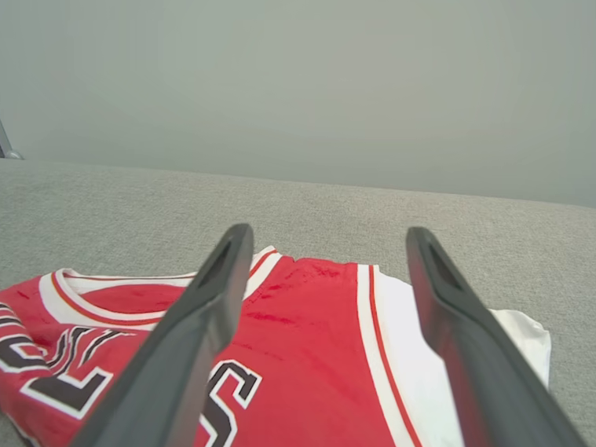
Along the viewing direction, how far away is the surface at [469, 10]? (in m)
about 0.48 m
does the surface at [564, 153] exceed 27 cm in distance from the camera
yes
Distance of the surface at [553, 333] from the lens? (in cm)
about 26 cm
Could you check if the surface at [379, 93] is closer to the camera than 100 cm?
yes
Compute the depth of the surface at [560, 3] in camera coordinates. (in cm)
about 46 cm
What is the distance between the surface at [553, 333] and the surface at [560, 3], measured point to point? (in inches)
about 17 in
